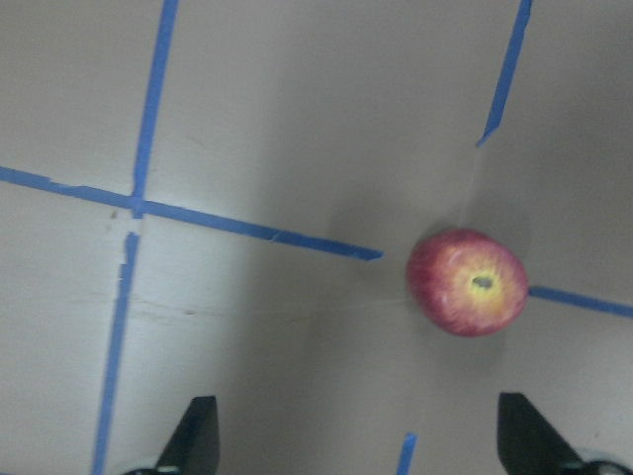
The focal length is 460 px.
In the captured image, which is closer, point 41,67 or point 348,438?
point 41,67

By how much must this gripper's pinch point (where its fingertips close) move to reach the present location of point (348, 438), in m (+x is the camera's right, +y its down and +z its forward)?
(0.011, 0.111, 0.224)

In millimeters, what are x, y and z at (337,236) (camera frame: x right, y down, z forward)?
(13, -1, 362)

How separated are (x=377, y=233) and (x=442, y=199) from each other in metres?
0.058

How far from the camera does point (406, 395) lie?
0.381 m

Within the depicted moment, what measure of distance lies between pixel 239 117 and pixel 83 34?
0.127 m

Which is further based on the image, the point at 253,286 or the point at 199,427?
the point at 253,286

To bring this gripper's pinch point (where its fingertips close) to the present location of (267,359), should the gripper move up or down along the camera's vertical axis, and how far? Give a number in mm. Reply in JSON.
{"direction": "down", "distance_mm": 42}

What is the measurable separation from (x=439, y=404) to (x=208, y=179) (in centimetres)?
26.4

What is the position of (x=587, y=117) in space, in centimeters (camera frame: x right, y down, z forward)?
(21.0, -9.4, 36.0)

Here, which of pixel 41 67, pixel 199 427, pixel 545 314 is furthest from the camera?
pixel 545 314

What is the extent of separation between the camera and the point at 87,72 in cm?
33.6

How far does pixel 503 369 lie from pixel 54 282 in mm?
369

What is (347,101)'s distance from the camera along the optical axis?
34.9 cm

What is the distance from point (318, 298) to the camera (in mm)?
367

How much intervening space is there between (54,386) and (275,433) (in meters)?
0.183

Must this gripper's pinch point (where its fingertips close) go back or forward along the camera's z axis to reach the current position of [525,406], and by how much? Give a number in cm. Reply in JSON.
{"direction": "back", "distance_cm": 2.8}

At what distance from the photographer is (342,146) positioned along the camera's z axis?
35.4 centimetres

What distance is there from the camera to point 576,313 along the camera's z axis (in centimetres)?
37.9

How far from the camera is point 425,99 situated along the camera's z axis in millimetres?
352

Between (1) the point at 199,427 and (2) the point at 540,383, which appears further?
(2) the point at 540,383

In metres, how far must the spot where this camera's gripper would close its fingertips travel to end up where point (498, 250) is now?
0.210

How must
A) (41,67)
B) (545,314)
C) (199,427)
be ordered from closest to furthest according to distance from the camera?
(199,427) → (41,67) → (545,314)

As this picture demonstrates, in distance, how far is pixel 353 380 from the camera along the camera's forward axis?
0.378 metres

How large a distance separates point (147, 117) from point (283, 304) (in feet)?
0.579

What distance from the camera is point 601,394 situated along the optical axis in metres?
0.390

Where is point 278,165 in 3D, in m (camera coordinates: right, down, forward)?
(-0.033, -0.055, 0.353)
